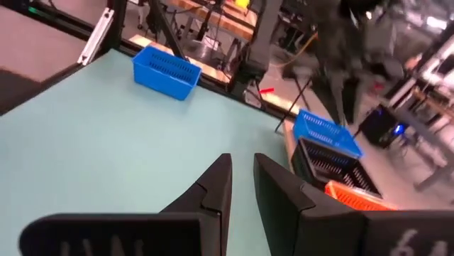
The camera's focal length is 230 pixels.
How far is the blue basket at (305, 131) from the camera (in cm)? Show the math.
Real size ≈ 15.2 cm
Edges: (295, 122), (355, 143)
Size in the image = sqrt((355 - 295)^2 + (143 - 122)^2) = 64 px
Depth = focal length * real size / size in the image = 230 * 15.2 / 64 = 54.6 cm
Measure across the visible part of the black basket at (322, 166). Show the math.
Real size ≈ 17.2 cm
Edges: (292, 156), (376, 189)
Size in the image = sqrt((376 - 292)^2 + (189 - 156)^2) = 90 px
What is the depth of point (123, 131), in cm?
41.4
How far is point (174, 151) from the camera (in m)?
0.429
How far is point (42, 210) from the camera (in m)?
0.270
